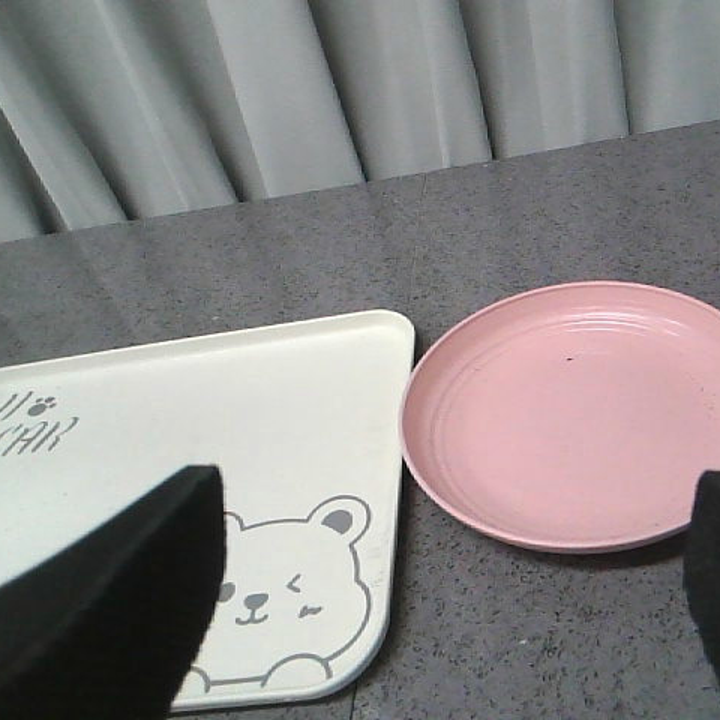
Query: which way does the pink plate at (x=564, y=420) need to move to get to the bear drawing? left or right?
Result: left
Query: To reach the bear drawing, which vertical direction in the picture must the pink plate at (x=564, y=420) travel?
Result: down
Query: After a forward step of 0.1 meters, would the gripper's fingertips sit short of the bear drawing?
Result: yes
